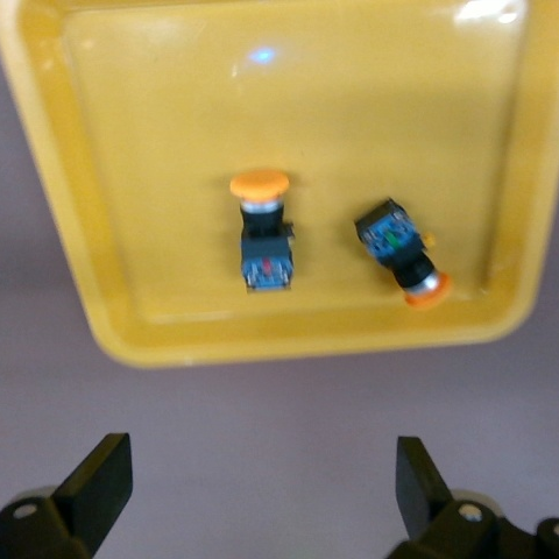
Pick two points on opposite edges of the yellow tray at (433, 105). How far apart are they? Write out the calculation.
Real span ~ 33.6 cm
Edge pixels: (43, 182), (558, 182)
Span in pixels = 558 - 43 = 515 px
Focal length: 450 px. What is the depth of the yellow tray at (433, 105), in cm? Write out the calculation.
Depth = focal length * real span / span in pixels = 450 * 33.6 / 515 = 29.4 cm
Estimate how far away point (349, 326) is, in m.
0.360
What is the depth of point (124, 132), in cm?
29.9
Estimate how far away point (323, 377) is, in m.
0.399
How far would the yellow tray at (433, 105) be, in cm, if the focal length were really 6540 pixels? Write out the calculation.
Depth = focal length * real span / span in pixels = 6540 * 33.6 / 515 = 426.7 cm
